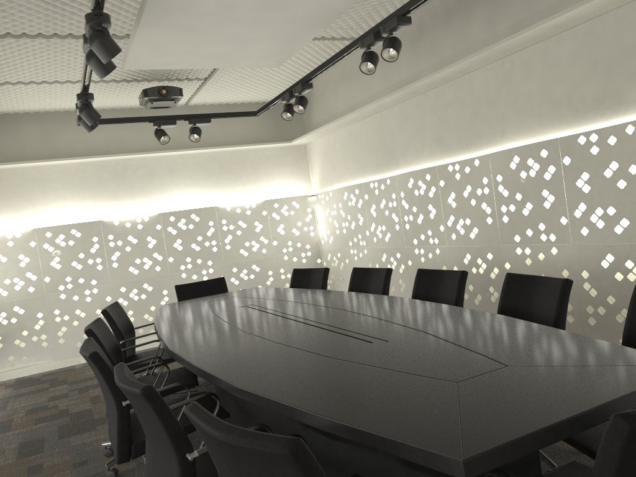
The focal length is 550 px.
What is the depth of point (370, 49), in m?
2.951
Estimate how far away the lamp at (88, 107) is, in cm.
333.6
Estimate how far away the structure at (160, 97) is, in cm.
468.1
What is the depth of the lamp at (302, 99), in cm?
388.1
